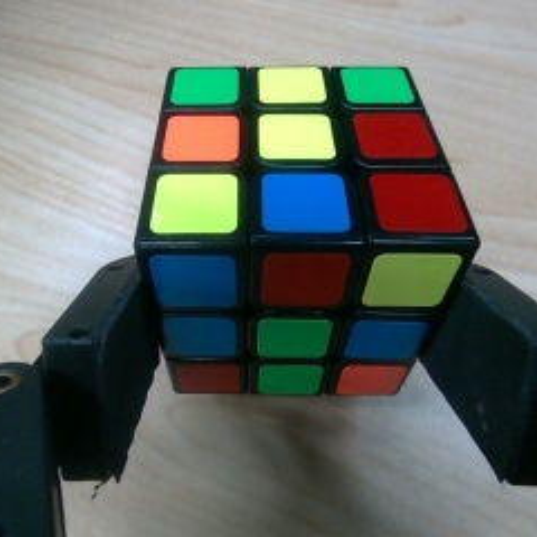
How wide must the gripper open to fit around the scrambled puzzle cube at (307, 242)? roughly 2.0 in
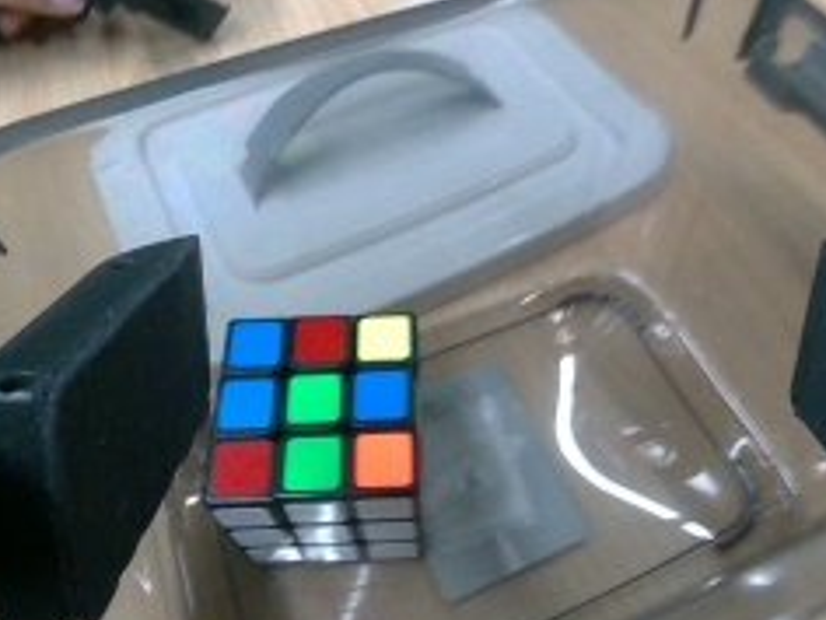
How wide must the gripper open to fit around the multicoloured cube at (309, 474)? roughly 2.1 in
